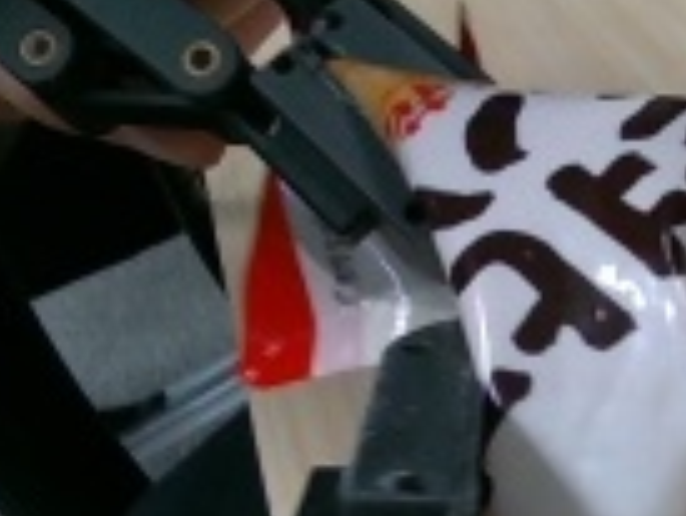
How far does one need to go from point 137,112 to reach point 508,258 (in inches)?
3.27

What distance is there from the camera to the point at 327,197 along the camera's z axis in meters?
0.15

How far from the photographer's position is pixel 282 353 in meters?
0.17

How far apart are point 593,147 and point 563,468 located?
0.04 m

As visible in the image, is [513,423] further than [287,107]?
No

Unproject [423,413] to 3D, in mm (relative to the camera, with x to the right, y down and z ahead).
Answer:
(7, 12, 87)

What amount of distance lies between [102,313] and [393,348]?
1442mm

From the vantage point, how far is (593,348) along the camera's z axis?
0.294ft

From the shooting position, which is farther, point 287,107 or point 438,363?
point 287,107

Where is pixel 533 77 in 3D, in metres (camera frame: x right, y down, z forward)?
(0.057, -0.053, 0.319)

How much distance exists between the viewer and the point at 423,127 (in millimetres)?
135

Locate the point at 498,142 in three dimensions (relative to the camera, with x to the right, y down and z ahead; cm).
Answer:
(1.7, -1.3, 12.0)

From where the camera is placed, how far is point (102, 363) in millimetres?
1439

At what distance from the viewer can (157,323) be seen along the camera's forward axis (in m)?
1.43

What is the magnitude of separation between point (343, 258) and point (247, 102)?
1.01 inches

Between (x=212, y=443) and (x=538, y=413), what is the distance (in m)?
0.25

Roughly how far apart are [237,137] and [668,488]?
98 millimetres

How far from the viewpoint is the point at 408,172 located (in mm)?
133

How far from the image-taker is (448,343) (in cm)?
10.5

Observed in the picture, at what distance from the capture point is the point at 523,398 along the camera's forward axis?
9.1 cm
